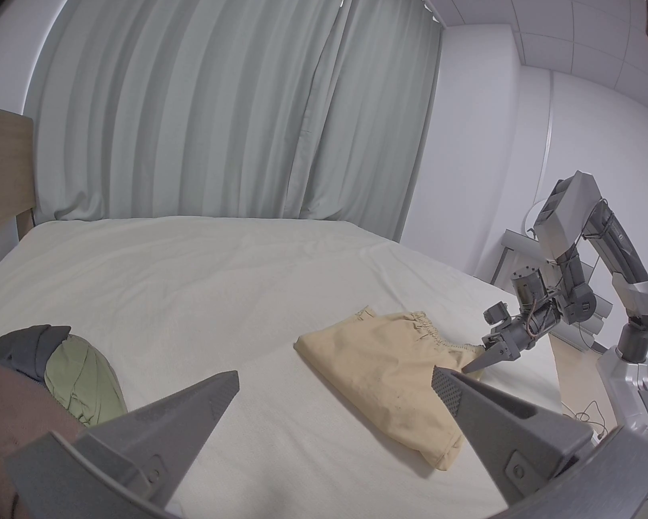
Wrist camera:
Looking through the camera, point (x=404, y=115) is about 1.546 metres away.
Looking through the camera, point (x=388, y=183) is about 1.771 metres away.
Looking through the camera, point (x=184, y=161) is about 0.859 metres away.
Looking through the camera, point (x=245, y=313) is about 0.363 metres away.
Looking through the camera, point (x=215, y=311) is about 0.346 metres away.
